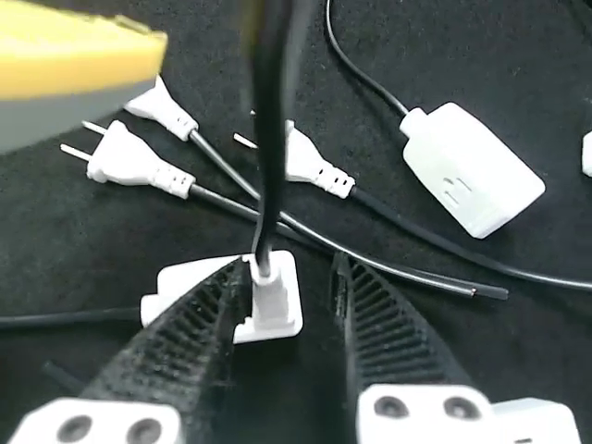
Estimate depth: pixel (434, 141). 159 millimeters
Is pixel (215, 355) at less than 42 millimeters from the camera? no
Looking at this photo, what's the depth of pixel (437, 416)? 73 millimeters
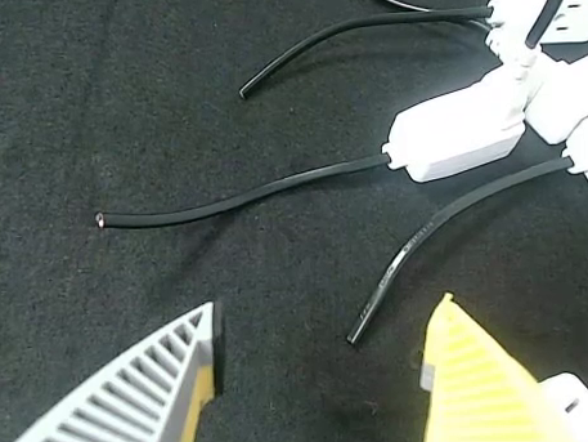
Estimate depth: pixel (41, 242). 218 millimeters
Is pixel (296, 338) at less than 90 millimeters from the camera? no
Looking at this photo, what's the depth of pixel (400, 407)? 207 millimeters
